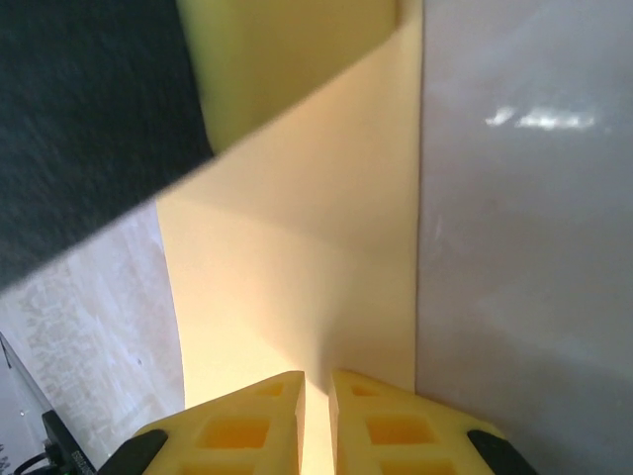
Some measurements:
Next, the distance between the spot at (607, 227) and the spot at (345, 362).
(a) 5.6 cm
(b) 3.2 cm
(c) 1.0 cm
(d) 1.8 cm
a
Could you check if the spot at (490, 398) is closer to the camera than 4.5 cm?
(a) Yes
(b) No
b
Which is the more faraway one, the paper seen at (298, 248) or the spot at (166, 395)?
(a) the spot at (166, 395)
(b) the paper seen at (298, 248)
a
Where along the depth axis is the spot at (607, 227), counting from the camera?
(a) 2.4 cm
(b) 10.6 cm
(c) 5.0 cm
c
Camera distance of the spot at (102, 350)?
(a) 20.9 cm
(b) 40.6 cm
a
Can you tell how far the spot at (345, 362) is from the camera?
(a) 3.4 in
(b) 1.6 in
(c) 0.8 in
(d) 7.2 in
a
